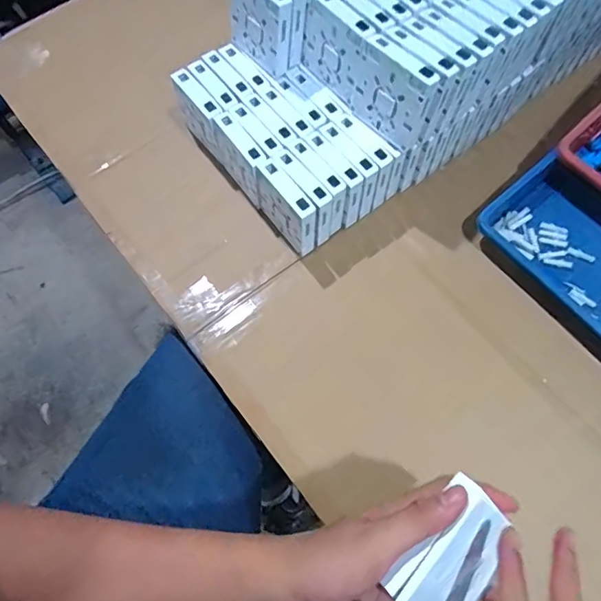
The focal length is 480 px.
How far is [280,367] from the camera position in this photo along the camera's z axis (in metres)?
0.58

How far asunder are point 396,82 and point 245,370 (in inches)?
13.86

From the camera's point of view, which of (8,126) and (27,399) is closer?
(27,399)

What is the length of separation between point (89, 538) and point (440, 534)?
9.24 inches

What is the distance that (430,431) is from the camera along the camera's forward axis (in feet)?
2.00

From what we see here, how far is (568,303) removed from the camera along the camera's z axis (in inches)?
21.40

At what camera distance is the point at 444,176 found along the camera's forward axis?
61.6 cm

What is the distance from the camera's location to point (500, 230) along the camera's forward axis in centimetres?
57.2

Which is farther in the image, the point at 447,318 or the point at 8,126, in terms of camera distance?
the point at 8,126

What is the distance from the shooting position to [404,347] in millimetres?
612

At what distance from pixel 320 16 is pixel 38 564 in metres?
0.56

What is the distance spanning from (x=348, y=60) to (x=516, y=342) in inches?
14.94

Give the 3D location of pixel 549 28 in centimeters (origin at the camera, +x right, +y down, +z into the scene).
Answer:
(26.8, -29.3, 51.8)

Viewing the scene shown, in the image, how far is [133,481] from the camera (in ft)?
1.48

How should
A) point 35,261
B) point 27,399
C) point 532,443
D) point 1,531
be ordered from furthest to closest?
1. point 35,261
2. point 27,399
3. point 532,443
4. point 1,531

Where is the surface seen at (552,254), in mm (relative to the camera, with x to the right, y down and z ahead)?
(292, -54, 557)

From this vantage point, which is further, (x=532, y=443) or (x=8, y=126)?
(x=8, y=126)

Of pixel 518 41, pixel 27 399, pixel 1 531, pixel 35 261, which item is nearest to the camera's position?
pixel 1 531

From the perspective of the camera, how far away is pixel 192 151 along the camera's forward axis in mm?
651

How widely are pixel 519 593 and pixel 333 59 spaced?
1.690 ft

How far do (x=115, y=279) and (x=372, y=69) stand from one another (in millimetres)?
1009

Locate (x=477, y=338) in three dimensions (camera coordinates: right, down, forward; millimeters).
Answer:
(220, 47, 598)

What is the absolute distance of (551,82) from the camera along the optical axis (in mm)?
656
